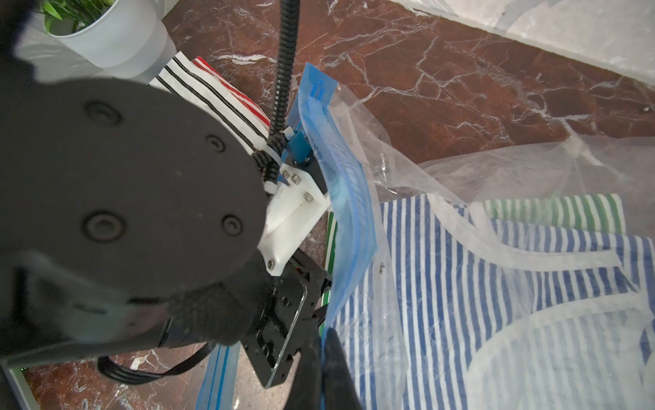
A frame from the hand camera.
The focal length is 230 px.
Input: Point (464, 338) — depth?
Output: About 0.214 m
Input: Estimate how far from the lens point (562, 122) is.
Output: About 0.262 m
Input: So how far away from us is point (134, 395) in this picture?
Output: About 0.271 m
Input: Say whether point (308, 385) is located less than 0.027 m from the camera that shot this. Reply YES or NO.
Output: NO
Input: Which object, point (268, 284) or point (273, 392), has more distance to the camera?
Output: Point (273, 392)
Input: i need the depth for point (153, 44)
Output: About 0.341 m
